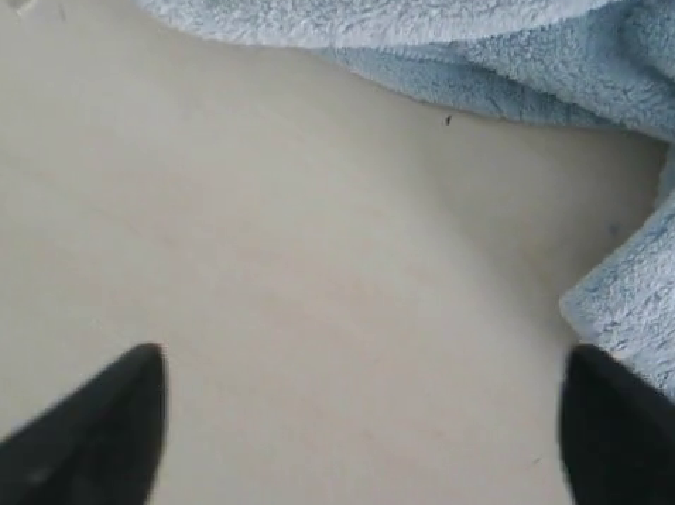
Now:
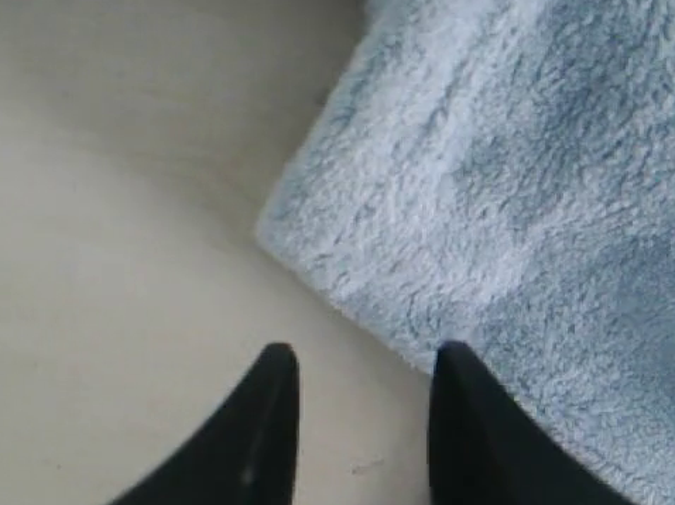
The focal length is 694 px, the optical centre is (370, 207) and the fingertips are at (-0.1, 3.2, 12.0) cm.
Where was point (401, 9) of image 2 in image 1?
out of view
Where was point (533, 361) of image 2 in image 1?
out of view
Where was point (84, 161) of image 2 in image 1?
[443, 236]
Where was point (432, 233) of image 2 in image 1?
out of view
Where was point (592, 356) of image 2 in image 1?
out of view
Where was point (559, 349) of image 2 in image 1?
out of view
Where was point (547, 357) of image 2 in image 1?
out of view
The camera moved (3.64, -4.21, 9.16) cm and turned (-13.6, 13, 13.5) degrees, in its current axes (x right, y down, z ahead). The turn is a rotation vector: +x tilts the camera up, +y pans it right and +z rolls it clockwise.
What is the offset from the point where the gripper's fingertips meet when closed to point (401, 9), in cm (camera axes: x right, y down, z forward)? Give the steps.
Same point in image 1: out of view, so can't triangulate
Depth by eye ≈ 13.5 cm
Right of the camera = (x − centre x) × depth / focal length = (401 − 370) × 13.5 / 694 = 0.6 cm
Down from the camera = (y − centre y) × depth / focal length = (9 − 207) × 13.5 / 694 = -3.9 cm
From the fingertips = (right, down, depth) − fingertips = (0.6, -3.9, 13.5) − (-0.1, 3.2, 12.0) = (0.7, -7.1, 1.5) cm
If I closed now, would that point be between the fingertips? no
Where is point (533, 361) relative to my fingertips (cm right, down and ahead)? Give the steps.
Same point in image 1: out of view, so can't triangulate
Depth by eye ≈ 17.4 cm
Right of the camera = (x − centre x) × depth / focal length = (533 − 370) × 17.4 / 694 = 4.1 cm
Down from the camera = (y − centre y) × depth / focal length = (361 − 207) × 17.4 / 694 = 3.9 cm
From the fingertips = (right, down, depth) − fingertips = (4.1, 3.9, 17.4) − (-0.1, 3.2, 12.0) = (4.2, 0.7, 5.4) cm
If I closed now, would that point be between the fingertips? no
